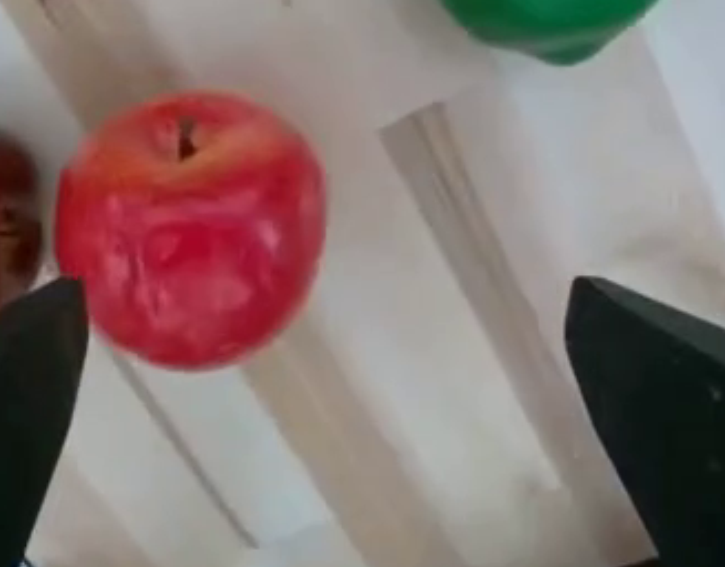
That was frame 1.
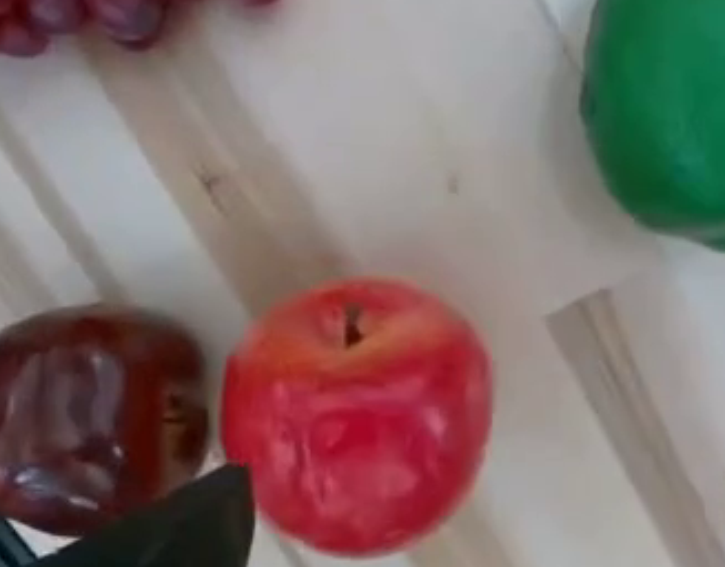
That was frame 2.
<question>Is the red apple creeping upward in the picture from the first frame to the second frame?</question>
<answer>no</answer>
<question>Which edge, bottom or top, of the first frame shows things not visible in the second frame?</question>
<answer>bottom</answer>
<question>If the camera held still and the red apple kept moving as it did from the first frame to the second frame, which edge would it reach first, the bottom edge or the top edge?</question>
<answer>the bottom edge</answer>
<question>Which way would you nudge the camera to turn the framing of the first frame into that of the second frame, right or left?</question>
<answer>left</answer>
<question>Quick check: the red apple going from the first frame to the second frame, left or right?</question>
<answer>right</answer>
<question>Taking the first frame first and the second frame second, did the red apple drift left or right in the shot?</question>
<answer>right</answer>
